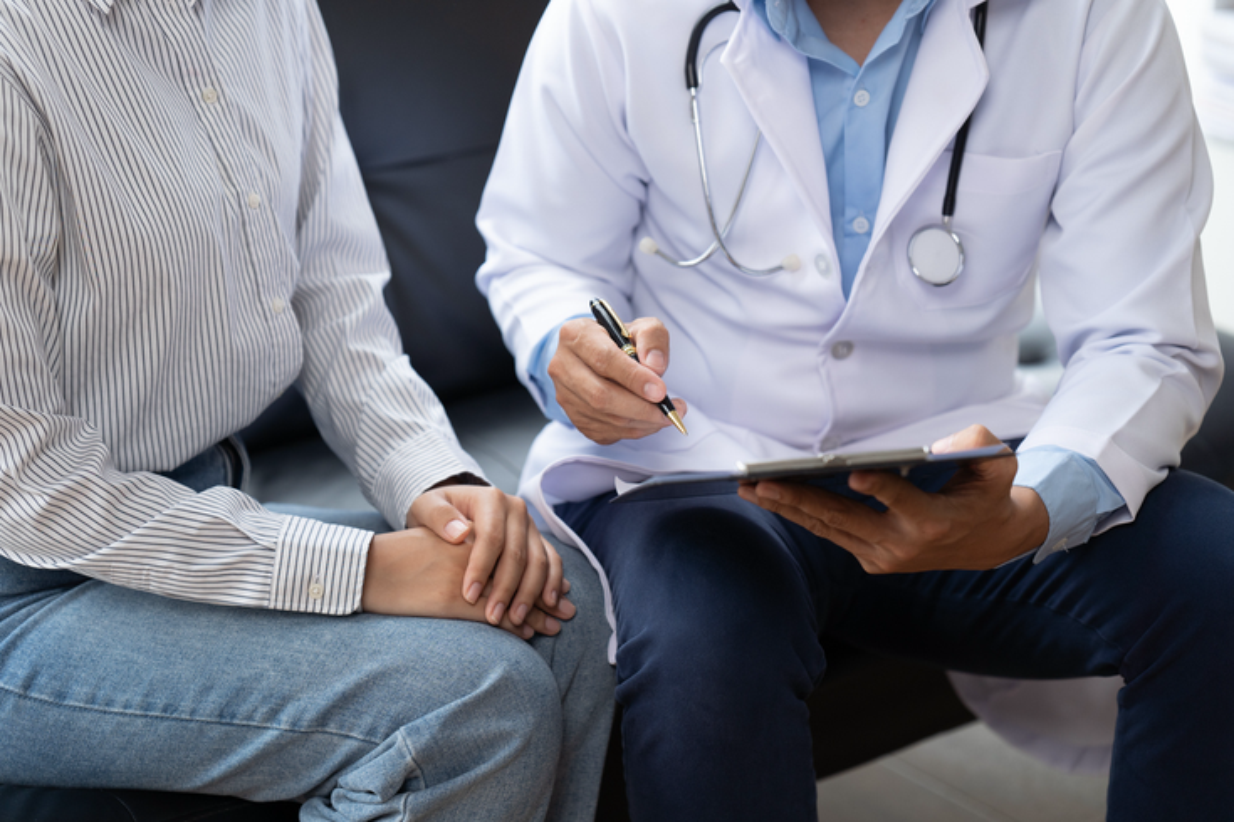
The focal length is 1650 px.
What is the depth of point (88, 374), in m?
1.22
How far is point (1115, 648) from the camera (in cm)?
125.3
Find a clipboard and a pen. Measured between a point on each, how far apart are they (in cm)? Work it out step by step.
Clipboard: pixel (811, 473), depth ≈ 104.4 cm
Pen: pixel (630, 351), depth ≈ 123.4 cm
Offset across the image ≈ 14.1 cm
Depth offset = 123.4 - 104.4 = 19.0 cm
Distance = sqrt(offset across the image^2 + depth offset^2) = sqrt(14.1^2 + 19.0^2) = 23.7 cm
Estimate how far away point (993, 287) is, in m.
1.38
